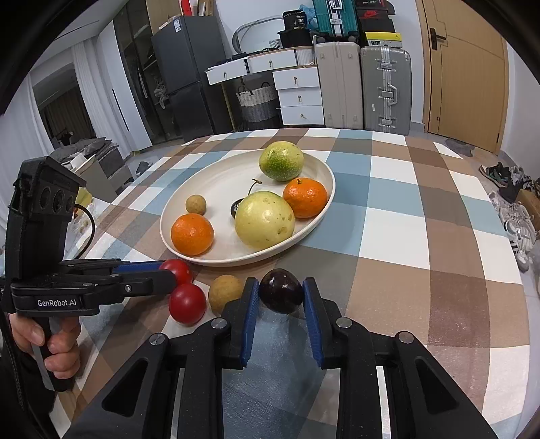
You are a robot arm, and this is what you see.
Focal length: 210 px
The straight-line distance between the dark purple plum @ column 281, row 290 and the brown longan @ column 225, row 293 is 0.048m.
The segment joining the spot at column 388, row 323 and the spot at column 422, row 272 has a length of 0.057m.
From the viewpoint of this photo, the cream plate @ column 219, row 176 is 0.295m away.
The depth of the brown longan @ column 225, row 293 minus the depth of the dark purple plum @ column 281, row 290 comes out to 0.026m.
